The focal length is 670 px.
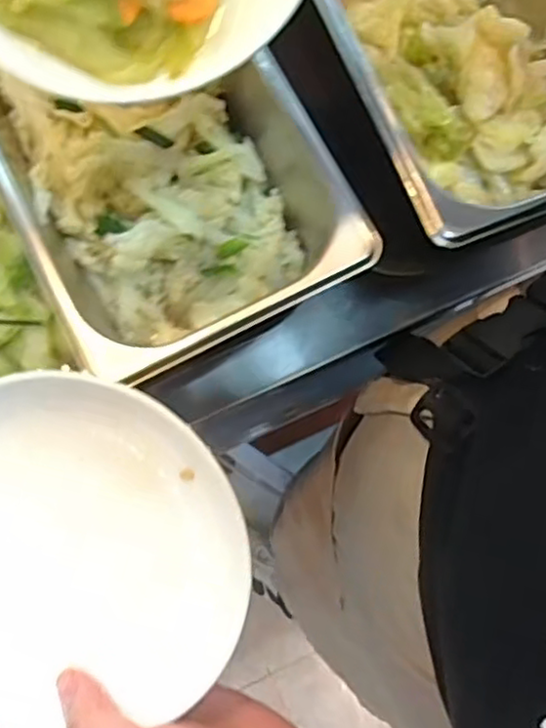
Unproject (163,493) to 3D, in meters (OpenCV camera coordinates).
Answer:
(-0.044, 0.051, 0.257)

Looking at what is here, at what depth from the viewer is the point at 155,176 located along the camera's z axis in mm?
429

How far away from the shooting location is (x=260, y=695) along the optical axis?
1221mm

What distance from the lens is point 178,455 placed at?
0.825ft

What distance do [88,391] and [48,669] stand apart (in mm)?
118

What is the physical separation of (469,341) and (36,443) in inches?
9.22

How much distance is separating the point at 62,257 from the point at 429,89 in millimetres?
253

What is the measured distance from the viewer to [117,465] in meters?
0.256

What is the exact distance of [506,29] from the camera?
45.6 cm

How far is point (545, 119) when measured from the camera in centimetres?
45.9

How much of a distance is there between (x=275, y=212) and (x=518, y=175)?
6.10 inches

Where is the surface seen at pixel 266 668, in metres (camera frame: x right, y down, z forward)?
(-0.020, 0.567, 1.225)

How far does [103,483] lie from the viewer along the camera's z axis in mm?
257

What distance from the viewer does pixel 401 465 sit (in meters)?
0.387

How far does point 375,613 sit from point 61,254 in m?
0.294

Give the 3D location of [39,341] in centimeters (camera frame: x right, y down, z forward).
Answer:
(-15.4, -1.4, 42.4)

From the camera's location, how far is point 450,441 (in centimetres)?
36.3
